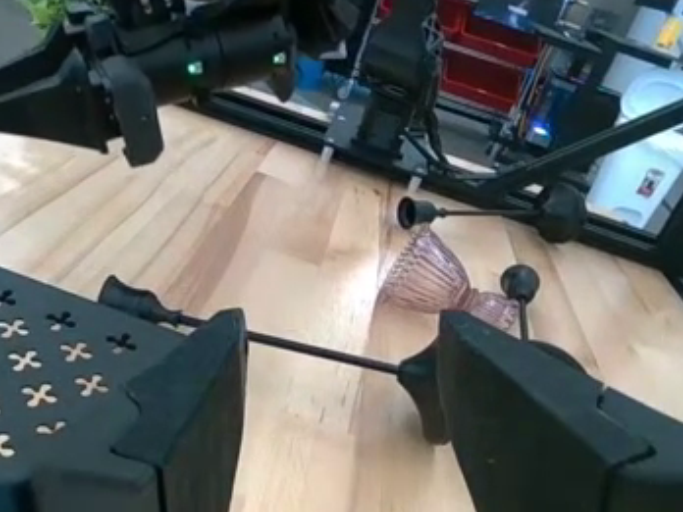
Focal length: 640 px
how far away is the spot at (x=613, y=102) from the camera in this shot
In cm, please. Its depth is about 393.8 centimetres.
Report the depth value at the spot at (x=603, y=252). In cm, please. Estimated at 76.7 centimetres.
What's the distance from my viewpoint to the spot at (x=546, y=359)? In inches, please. That's 3.4 inches.
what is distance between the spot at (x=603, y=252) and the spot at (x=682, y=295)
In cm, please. It's about 9.2 centimetres.
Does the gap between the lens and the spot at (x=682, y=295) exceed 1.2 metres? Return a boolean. false
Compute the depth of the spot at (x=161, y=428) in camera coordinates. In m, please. Around 0.066 metres.
